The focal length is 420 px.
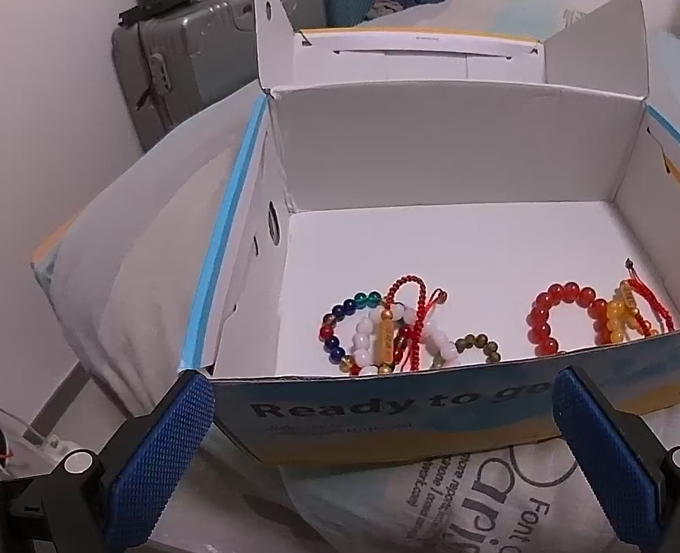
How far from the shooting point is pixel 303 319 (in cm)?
30.2

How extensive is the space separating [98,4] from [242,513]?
3.481ft

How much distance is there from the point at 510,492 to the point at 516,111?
283 millimetres

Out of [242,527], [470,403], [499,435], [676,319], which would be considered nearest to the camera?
[470,403]

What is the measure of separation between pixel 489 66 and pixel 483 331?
1.281ft

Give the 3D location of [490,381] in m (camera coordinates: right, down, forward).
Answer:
(0.056, 0.040, 0.148)

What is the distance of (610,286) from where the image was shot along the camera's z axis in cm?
29.2

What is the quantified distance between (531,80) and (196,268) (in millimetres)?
481

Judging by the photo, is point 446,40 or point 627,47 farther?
point 446,40

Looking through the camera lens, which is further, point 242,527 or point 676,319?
point 242,527

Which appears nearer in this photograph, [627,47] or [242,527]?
[627,47]

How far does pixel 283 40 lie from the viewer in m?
0.403

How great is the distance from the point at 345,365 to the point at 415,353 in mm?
46

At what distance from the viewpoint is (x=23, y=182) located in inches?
25.55

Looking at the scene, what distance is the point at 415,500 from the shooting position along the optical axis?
23.3 cm

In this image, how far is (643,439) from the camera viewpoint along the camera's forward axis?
0.215ft

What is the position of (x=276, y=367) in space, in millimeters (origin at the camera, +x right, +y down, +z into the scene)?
(-43, 61, 277)

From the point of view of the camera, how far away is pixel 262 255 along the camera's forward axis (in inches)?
10.66

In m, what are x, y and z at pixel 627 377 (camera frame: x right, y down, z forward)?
(0.132, 0.049, 0.160)

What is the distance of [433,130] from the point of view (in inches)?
12.49

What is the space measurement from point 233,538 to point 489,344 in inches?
27.92

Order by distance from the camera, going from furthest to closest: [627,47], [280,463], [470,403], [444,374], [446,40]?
[446,40] > [627,47] > [280,463] > [470,403] > [444,374]

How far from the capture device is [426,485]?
9.15 inches
